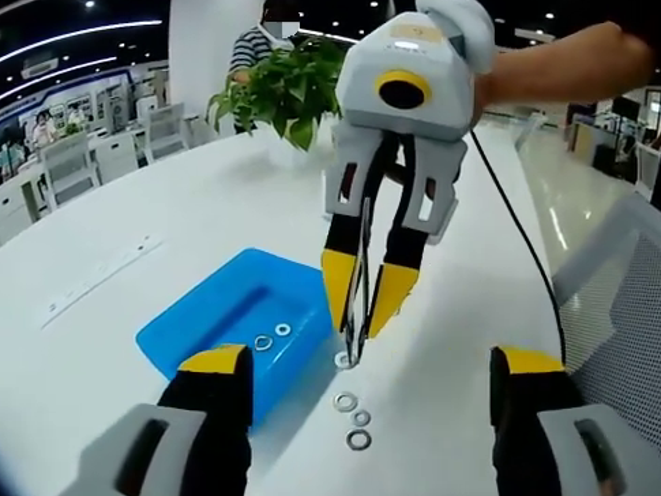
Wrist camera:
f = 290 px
Measured from the camera, the spot at pixel 427,97 is 118 mm away.
The camera is separated from the spot at pixel 431,128 by 146 mm.
Between the spot at pixel 446,25 and the spot at pixel 431,128, the distance is 61 mm.
Along the camera's viewing axis, the spot at pixel 342,199 is 173 mm out.
